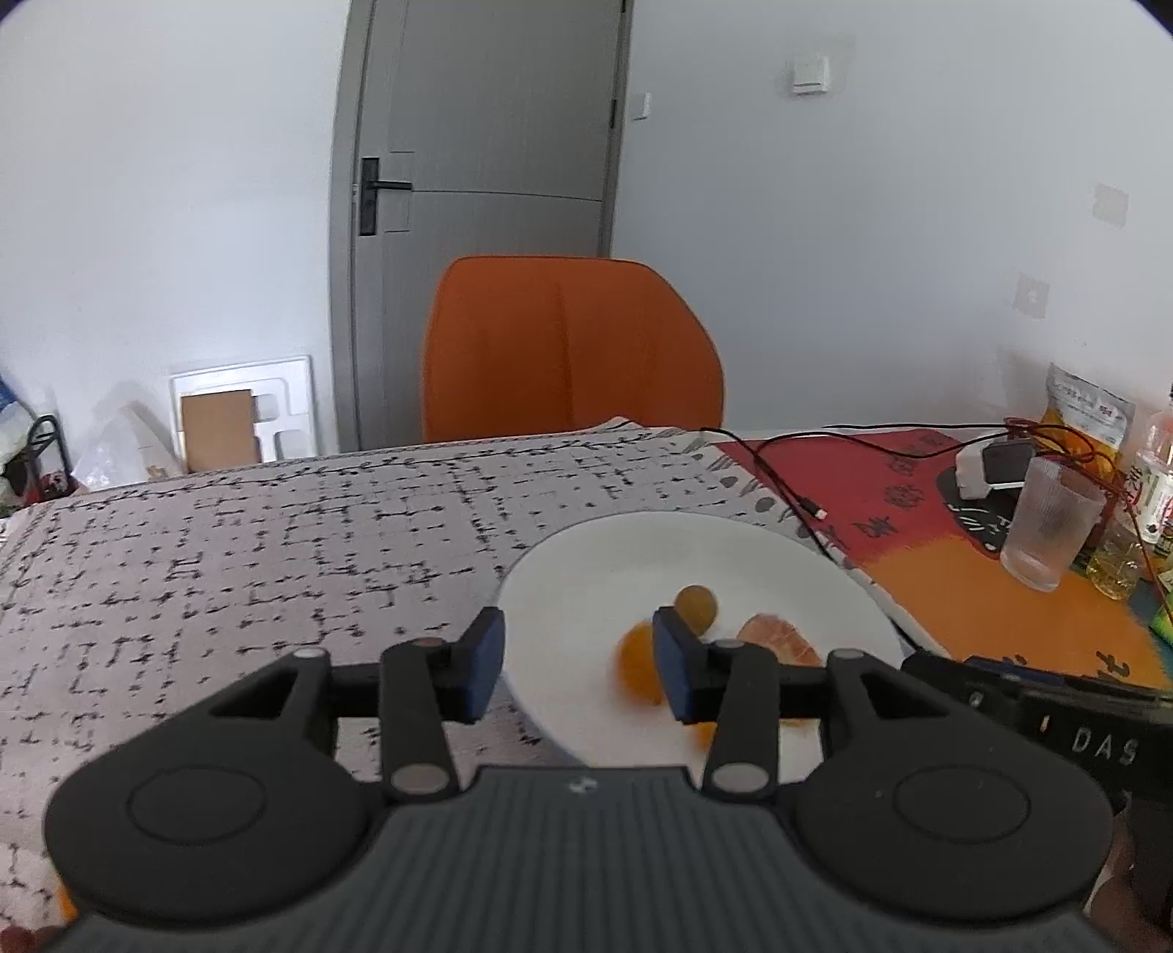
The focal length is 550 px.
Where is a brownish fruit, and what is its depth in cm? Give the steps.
Pixel: (698, 597)
Endpoints: (682, 588), (712, 623)
Apparent size = √((712 − 682)² + (623 − 588)²) = 46 px
Real size ≈ 2.5 cm
Depth = focal length × real size / apparent size = 550 × 2.5 / 46 = 29.9 cm
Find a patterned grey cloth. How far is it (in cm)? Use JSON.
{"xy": [144, 597], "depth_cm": 25.7}
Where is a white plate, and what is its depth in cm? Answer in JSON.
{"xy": [572, 597], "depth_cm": 28.6}
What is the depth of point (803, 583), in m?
0.299
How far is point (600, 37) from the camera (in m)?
1.297
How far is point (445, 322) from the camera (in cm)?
64.3
